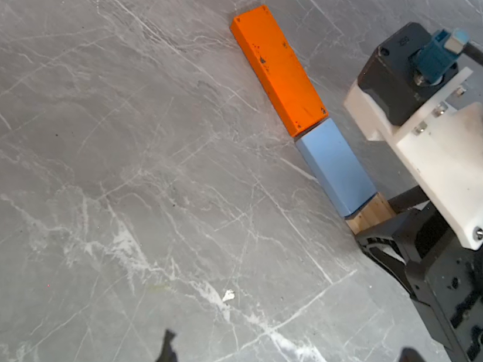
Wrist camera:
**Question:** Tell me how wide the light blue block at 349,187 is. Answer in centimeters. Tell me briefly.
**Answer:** Edge to edge, the light blue block at 349,187 spans 3.1 centimeters.

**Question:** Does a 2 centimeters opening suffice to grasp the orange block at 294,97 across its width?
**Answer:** no

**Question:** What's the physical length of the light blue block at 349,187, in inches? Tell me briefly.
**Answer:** Tip to tip, the light blue block at 349,187 measures about 2.4 inches.

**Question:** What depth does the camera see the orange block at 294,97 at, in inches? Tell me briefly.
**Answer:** Seen from the camera, the orange block at 294,97 lies at a depth of 10.9 inches.

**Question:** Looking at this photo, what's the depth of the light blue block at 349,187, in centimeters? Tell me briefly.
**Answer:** The distance from the camera to the light blue block at 349,187 is 27.4 centimeters.

